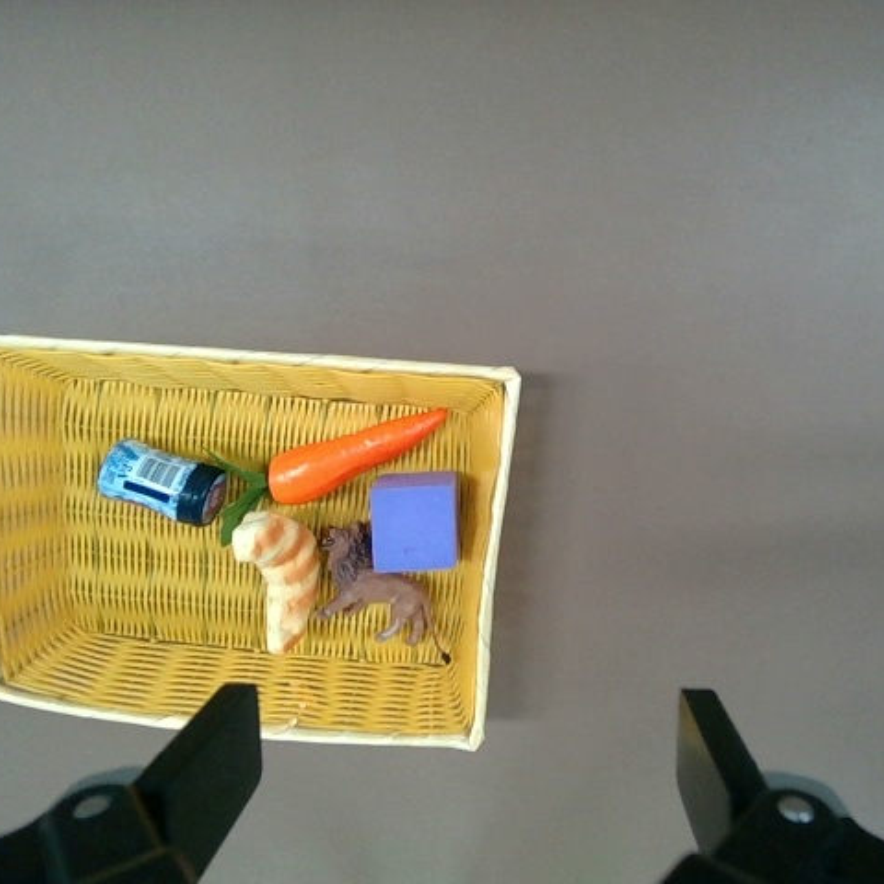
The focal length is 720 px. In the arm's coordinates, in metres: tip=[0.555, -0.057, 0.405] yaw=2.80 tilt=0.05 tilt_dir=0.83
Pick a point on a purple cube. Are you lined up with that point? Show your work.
Purple cube: pixel (415, 505)
Going straight down, the gripper lands at: (513, 451)
Gap right in the picture ≈ -0.070 m
Gap up in the picture ≈ -0.039 m
Picture right, in the arm's axes = (cos(yaw), sin(yaw)) = (cos(2.80), sin(2.80)) = (-0.942, 0.335)
Picture up, in the arm's axes = (-sin(yaw), cos(yaw)) = (-0.335, -0.942)
Move = gap right × picture right + gap up × picture up = -0.070 × (-0.942, 0.335) + (-0.039) × (-0.335, -0.942) = (0.079, 0.013) m
Target = tip + move = (0.555, -0.057) + (0.079, 0.013) = (0.634, -0.044) m
Length of the move = √(0.079² + 0.013²) = 0.080 m
Lined up (within 0.02 m)? 0.080 ≥ 0.02, so no
